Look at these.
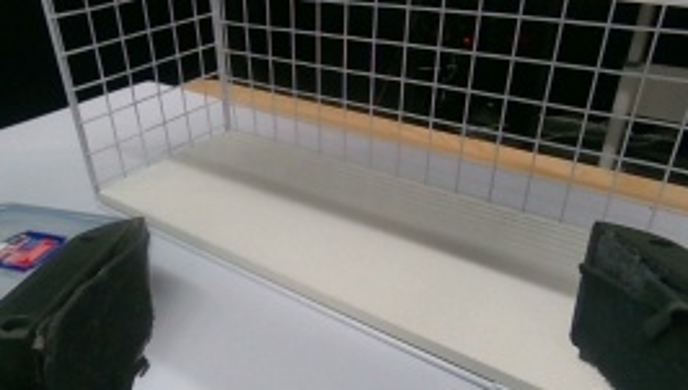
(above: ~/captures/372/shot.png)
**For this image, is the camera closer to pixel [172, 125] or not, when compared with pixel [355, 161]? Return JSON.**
{"estimate": false}

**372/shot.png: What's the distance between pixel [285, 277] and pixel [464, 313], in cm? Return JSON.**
{"estimate_cm": 11}

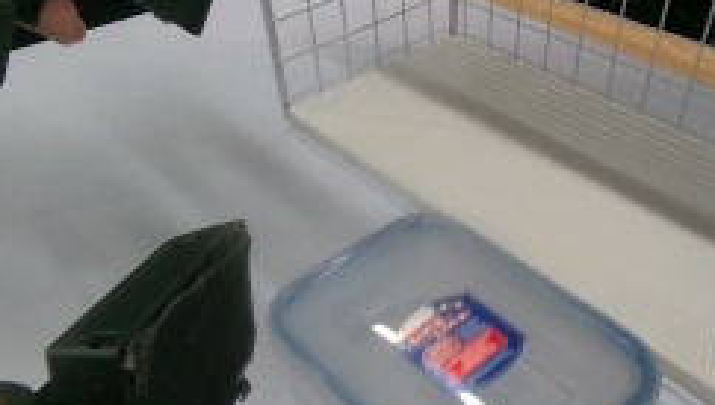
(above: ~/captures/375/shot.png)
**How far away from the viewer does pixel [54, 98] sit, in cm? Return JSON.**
{"estimate_cm": 47}

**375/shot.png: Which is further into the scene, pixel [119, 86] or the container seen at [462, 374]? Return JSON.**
{"estimate": "pixel [119, 86]"}

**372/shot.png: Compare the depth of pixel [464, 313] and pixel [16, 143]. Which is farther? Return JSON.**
{"estimate": "pixel [16, 143]"}

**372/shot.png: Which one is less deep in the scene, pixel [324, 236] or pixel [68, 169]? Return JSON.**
{"estimate": "pixel [324, 236]"}

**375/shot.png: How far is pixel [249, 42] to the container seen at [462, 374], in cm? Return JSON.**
{"estimate_cm": 39}

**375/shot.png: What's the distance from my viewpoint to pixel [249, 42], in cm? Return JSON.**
{"estimate_cm": 53}

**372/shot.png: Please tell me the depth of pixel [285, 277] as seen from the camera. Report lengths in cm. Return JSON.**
{"estimate_cm": 34}

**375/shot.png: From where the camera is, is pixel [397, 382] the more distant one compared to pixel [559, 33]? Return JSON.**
{"estimate": false}

